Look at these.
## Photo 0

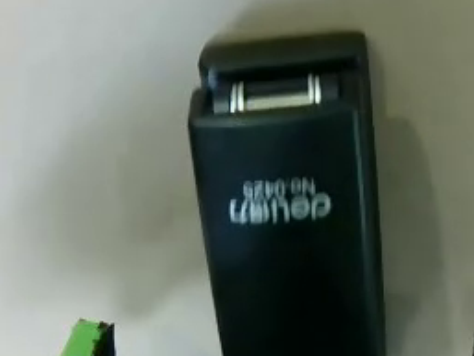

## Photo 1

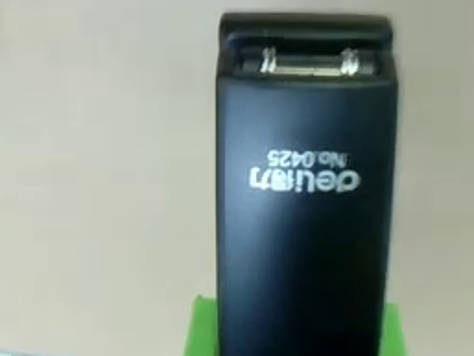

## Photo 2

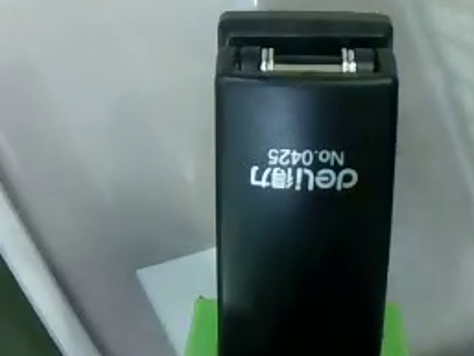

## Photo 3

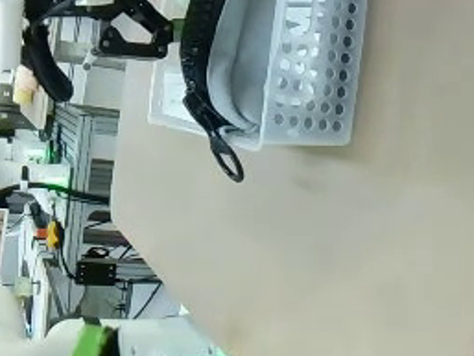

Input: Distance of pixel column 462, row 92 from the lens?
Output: around 0.360 m
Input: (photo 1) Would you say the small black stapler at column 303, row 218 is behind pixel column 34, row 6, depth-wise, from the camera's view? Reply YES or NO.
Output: NO
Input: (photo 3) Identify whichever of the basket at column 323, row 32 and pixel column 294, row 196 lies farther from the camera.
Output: pixel column 294, row 196
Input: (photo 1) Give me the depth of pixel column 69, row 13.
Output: around 0.353 m
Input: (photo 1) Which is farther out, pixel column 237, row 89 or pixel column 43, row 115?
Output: pixel column 43, row 115
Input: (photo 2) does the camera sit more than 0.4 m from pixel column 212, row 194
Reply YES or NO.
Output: NO
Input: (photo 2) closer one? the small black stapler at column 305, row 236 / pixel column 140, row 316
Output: the small black stapler at column 305, row 236
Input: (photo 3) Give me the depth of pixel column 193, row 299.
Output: around 0.742 m
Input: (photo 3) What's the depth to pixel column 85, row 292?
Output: around 2.508 m
